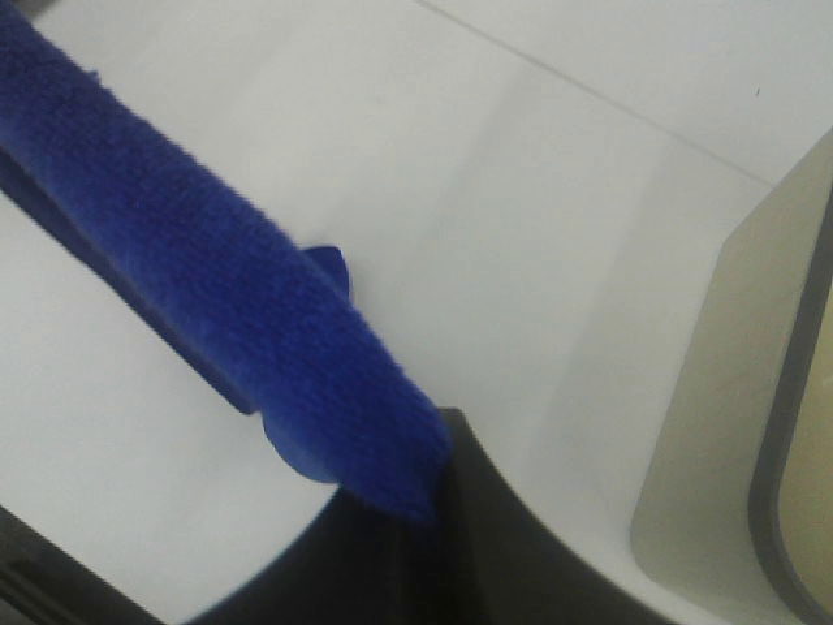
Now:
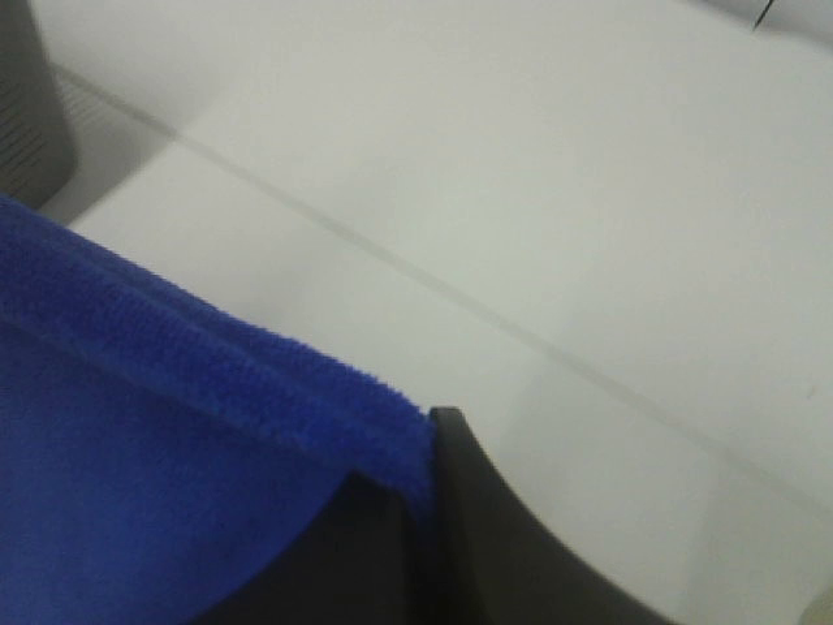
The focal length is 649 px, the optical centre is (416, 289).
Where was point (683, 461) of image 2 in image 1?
[637, 150]
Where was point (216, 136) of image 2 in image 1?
out of view
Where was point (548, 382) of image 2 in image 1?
[529, 88]
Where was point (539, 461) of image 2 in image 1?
[514, 146]
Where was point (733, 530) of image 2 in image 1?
[670, 201]
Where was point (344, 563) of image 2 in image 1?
on the gripper
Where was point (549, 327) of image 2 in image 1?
[535, 45]
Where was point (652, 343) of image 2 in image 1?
[625, 59]
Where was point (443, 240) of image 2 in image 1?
out of view
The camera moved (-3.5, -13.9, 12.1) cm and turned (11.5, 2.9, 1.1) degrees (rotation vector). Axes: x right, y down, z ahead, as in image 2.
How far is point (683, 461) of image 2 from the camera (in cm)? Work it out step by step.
Match in image 1: (637, 150)
Lens distortion: small
With the camera's turn undone = (637, 150) rotated by (-11.5, -2.9, -1.1) degrees = (595, 280)
Parallax in y = 280 - 461 = -181 px
Pixels from centre = 280 - 289 = -9 px
Depth = (focal length · move down - pixels from centre · move ahead) / parallax = (649 · (-13.9) - (-9) · 12.1) / (-181) = (-9021.1 - (-108.9)) / (-181) = -8912.2 / (-181) = 49.2 cm
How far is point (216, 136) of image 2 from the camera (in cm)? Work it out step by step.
Match in image 1: out of view, so can't triangulate
Depth by eye ≈ 63.4 cm
